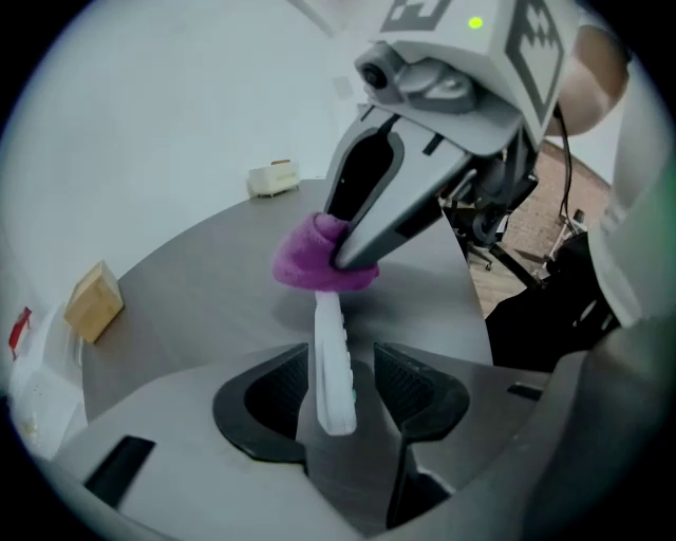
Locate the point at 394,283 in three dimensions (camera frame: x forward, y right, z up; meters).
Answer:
(0.196, 0.068, -0.020)

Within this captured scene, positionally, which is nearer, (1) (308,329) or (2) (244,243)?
(1) (308,329)

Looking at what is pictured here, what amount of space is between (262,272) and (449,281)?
26.8 centimetres

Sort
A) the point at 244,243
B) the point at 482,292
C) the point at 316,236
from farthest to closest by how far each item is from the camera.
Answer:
the point at 482,292
the point at 244,243
the point at 316,236

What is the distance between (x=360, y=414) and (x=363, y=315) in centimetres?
9.1

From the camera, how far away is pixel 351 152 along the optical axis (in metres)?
0.112

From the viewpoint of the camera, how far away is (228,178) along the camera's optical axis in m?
0.537

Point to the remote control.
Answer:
(330, 355)

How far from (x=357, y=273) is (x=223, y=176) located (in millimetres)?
730

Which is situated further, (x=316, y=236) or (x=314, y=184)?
(x=314, y=184)

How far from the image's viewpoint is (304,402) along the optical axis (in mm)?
100

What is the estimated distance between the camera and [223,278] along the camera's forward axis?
0.218 metres

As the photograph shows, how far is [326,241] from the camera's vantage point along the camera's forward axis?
111 millimetres

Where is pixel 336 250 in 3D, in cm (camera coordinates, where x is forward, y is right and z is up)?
(11.7, -0.3, 1.3)

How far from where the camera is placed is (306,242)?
0.112m

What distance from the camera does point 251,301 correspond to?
0.593 feet

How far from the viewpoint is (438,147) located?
0.066 m

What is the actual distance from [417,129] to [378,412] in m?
0.195
